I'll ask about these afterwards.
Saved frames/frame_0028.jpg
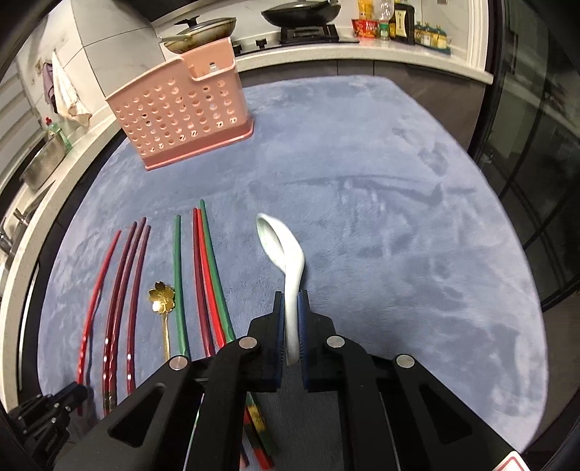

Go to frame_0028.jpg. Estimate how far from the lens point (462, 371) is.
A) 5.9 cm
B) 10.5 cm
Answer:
B
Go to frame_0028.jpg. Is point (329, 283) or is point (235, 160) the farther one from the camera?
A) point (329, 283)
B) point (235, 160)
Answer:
B
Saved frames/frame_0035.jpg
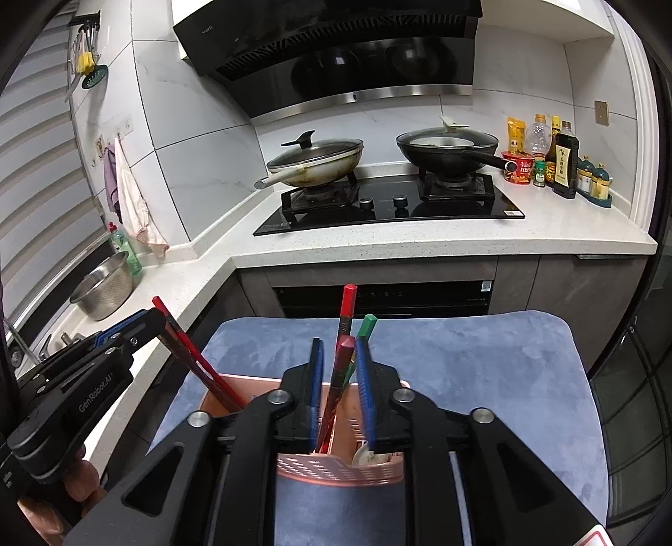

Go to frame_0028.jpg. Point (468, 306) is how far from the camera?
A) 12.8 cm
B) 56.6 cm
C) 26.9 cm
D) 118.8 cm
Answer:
A
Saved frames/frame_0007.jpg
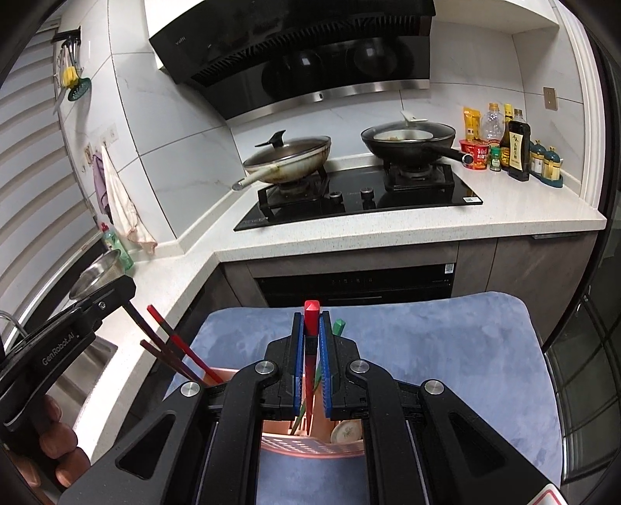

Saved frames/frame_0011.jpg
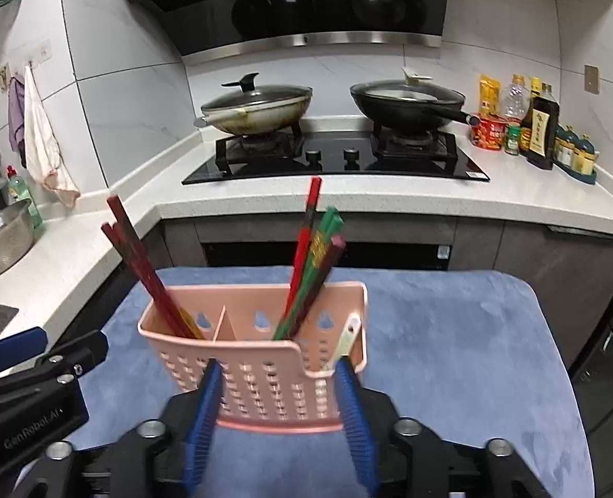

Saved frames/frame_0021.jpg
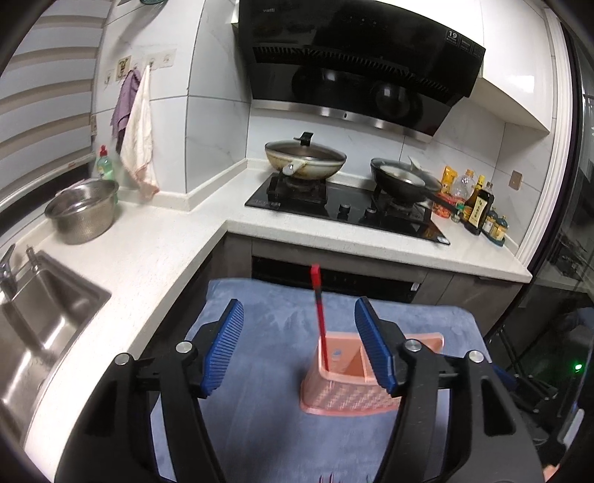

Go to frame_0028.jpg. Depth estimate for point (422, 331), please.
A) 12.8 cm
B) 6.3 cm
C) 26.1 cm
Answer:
A
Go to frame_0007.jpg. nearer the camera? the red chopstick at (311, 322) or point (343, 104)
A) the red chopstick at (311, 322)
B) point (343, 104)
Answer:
A
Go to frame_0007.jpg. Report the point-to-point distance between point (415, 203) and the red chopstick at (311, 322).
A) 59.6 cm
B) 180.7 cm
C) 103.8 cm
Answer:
A
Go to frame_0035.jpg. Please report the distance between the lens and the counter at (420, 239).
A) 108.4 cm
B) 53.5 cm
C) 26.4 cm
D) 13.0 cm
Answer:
B
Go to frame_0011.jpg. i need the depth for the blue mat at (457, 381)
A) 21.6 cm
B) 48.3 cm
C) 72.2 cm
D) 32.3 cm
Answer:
D
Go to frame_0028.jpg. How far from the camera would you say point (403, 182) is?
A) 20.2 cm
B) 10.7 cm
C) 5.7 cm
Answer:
A
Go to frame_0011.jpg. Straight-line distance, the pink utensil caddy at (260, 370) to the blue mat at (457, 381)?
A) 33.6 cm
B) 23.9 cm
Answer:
B
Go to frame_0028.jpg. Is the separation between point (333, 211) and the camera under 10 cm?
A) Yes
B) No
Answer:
B
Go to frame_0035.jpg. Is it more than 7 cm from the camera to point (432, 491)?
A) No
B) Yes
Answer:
A
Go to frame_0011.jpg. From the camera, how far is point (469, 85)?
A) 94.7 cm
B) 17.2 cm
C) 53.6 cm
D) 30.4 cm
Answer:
A
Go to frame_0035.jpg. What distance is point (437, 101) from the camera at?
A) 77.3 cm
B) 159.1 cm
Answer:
A
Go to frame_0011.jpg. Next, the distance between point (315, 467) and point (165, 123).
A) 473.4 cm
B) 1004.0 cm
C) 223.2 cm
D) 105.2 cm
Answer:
D
